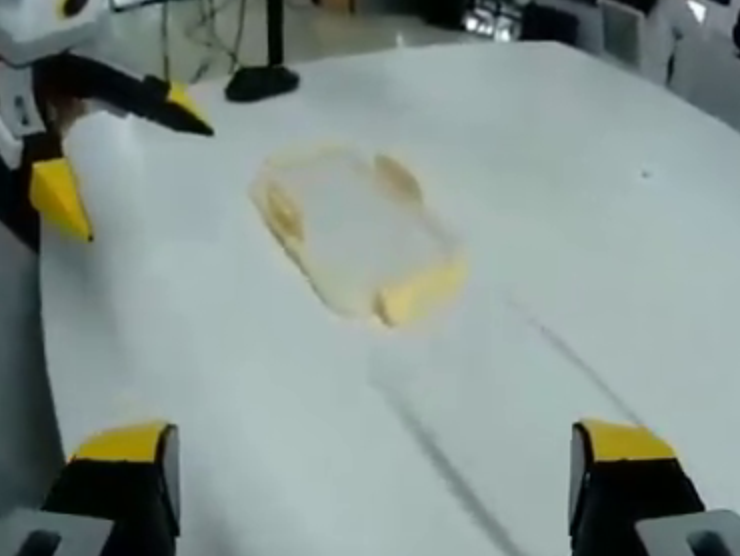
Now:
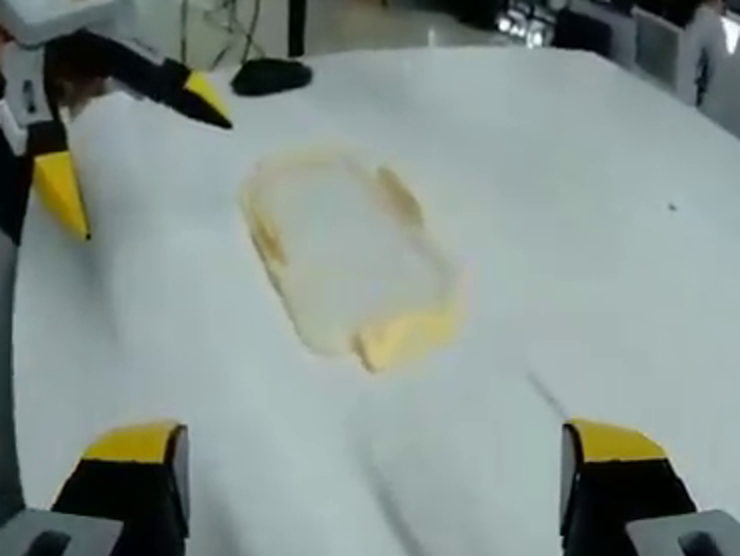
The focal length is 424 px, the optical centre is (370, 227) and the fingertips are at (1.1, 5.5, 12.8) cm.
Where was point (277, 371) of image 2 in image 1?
[304, 334]
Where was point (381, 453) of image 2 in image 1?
[409, 398]
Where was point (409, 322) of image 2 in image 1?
[421, 285]
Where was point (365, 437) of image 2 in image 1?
[391, 385]
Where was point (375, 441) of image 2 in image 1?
[401, 388]
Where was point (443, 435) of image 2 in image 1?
[464, 378]
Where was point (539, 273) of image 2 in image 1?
[533, 238]
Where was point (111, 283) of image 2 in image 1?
[125, 276]
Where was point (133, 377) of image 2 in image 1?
[163, 356]
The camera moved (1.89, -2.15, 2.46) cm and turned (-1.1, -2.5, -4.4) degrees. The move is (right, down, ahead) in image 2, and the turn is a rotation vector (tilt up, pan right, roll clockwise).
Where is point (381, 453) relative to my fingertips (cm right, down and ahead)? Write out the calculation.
Same point in image 1: (409, 398)
Lens distortion: too large to triangulate
Depth by eye: about 18.3 cm
Right of the camera: about 0.5 cm
Down from the camera: about 10.8 cm
From the fingertips = (right, down, depth) - fingertips = (0.5, 10.8, 18.3) - (1.1, 5.5, 12.8) = (-0.6, 5.3, 5.5) cm
Between the fingers? no
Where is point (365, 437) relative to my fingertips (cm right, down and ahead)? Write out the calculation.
Same point in image 1: (391, 385)
Lens distortion: too large to triangulate
Depth by eye: about 18.8 cm
Right of the camera: about -0.3 cm
Down from the camera: about 10.2 cm
From the fingertips = (right, down, depth) - fingertips = (-0.3, 10.2, 18.8) - (1.1, 5.5, 12.8) = (-1.4, 4.7, 6.0) cm
Between the fingers? no
